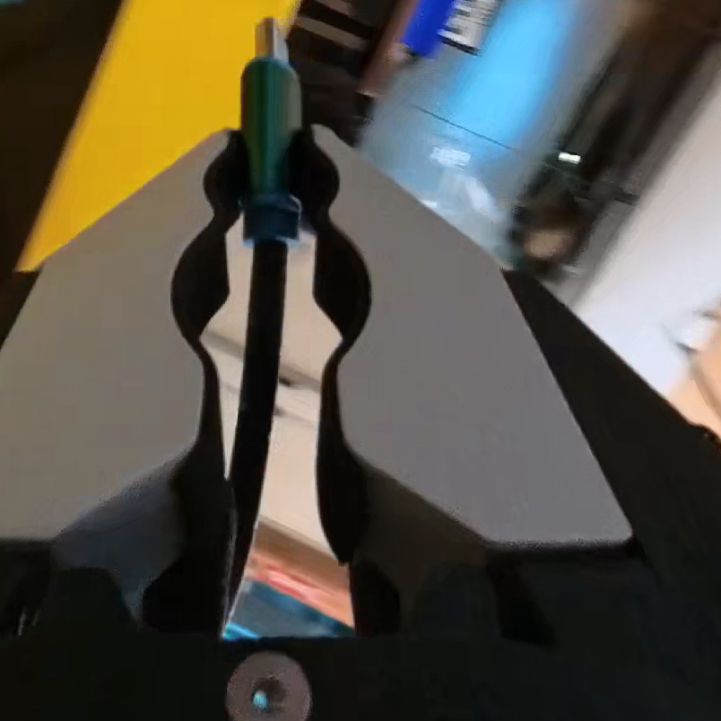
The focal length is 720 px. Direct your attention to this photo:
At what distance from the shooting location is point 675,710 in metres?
0.061

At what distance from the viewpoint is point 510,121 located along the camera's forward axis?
12.589ft

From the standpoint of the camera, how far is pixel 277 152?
122mm

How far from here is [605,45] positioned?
11.794ft

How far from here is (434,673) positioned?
0.059m

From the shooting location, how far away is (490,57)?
3668 millimetres

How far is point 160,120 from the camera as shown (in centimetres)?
30.5

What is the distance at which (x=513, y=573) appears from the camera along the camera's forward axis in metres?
0.069
